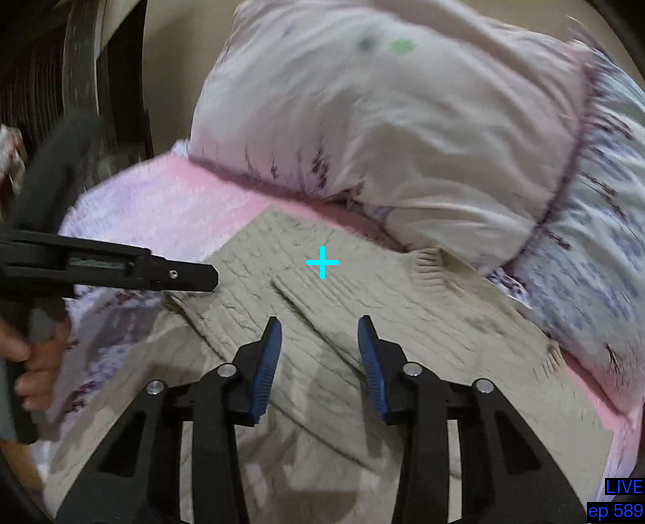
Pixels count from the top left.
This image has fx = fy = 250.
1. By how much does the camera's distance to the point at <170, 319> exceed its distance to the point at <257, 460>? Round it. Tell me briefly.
Around 5 cm deeper.
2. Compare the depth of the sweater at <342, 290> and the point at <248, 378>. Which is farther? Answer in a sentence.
My answer is the sweater at <342, 290>.
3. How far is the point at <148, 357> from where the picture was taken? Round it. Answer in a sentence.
It's roughly 13 cm from the lens.
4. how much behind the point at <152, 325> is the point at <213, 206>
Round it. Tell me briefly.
Approximately 12 cm.
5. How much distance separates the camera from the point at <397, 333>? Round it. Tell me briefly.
Estimated at 17 cm.
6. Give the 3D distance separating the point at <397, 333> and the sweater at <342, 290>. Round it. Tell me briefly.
Looks like 5 cm.
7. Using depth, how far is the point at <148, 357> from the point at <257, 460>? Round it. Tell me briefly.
Straight line: 10 cm.
